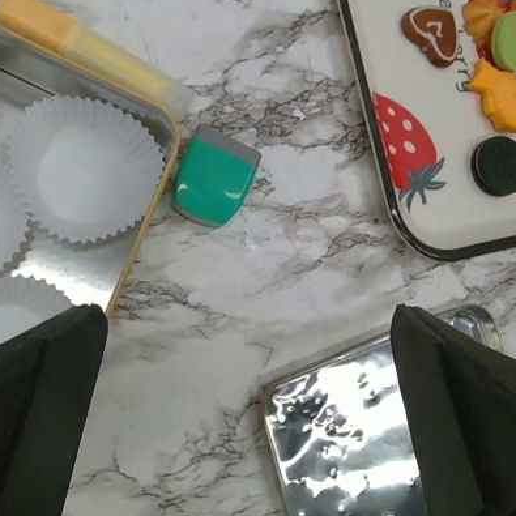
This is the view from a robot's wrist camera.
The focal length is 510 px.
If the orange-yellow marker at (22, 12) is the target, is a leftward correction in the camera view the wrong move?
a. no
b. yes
a
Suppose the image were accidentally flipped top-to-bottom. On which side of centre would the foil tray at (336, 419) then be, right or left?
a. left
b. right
b
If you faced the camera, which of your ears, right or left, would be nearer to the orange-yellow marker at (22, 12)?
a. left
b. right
b
